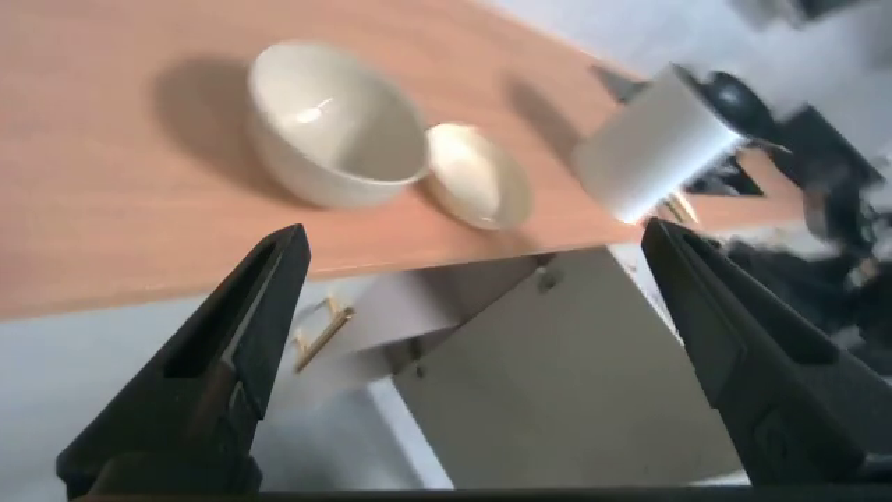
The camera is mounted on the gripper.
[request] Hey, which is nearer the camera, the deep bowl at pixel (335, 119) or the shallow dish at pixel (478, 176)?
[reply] the deep bowl
